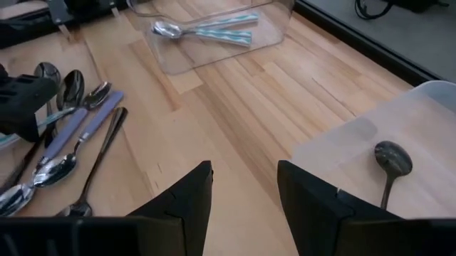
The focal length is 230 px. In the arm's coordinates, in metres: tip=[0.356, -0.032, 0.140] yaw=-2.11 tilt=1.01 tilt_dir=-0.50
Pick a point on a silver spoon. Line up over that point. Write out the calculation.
Silver spoon: pixel (15, 198)
Spot straight below the gripper: (247, 239)
Offset right in the image ≈ -0.258 m
Offset up in the image ≈ 0.041 m
Image right, in the arm's axes = (cos(yaw), sin(yaw)) = (cos(-2.11), sin(-2.11)) = (-0.513, -0.858)
Image up, in the arm's axes = (-sin(yaw), cos(yaw)) = (0.858, -0.513)
Move = offset right * image right + offset up * image up = -0.258 * (-0.513, -0.858) + 0.041 * (0.858, -0.513) = (0.168, 0.200) m
Goal = tip + move = (0.356, -0.032) + (0.168, 0.200) = (0.524, 0.168) m
Length of the move = sqrt(0.168^2 + 0.200^2) = 0.261 m
Already lined up (within 0.02 m)? 0.261 >= 0.02, so no
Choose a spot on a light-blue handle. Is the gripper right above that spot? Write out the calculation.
Light-blue handle: pixel (246, 18)
Spot straight below the gripper: (247, 239)
Offset right in the image ≈ 0.020 m
Offset up in the image ≈ 0.389 m
Image right, in the arm's axes = (cos(yaw), sin(yaw)) = (cos(-2.11), sin(-2.11)) = (-0.513, -0.858)
Image up, in the arm's axes = (-sin(yaw), cos(yaw)) = (0.858, -0.513)
Move = offset right * image right + offset up * image up = 0.020 * (-0.513, -0.858) + 0.389 * (0.858, -0.513) = (0.324, -0.217) m
Goal = tip + move = (0.356, -0.032) + (0.324, -0.217) = (0.680, -0.249) m
Length of the move = sqrt(0.324^2 + (-0.217)^2) = 0.390 m
Lined up (within 0.02 m)? 0.390 >= 0.02, so no
